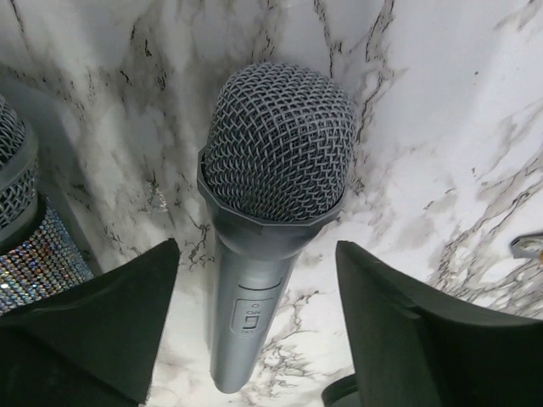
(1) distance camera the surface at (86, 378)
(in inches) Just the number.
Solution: 2.9
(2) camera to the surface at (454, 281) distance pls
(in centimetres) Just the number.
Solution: 22.8
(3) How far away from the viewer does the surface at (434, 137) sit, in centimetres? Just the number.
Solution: 14.1
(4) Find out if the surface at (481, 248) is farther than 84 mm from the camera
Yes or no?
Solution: yes
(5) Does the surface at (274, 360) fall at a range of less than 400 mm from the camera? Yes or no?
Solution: yes
